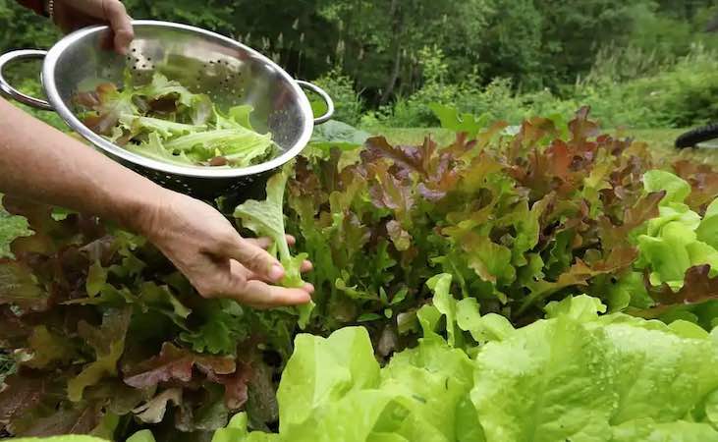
**Which object lies further away from the lens, the colander rim located at (x=150, y=161) or pixel (x=174, y=227)? Tell me briefly.**
Farther: the colander rim located at (x=150, y=161)

**Which object lies further away from the lens, pixel (x=144, y=139) or the curly lettuce leaf located at (x=275, y=230)? Tell me briefly.**
Farther: pixel (x=144, y=139)

**Which object lies further away from the lens, pixel (x=451, y=191) or the red-tinged leaf located at (x=175, y=366)? Tell me briefly.**
Farther: pixel (x=451, y=191)

**depth from camera for pixel (x=467, y=287)
No need to be exact. Tell me briefly.**
Its depth is about 1.07 meters.

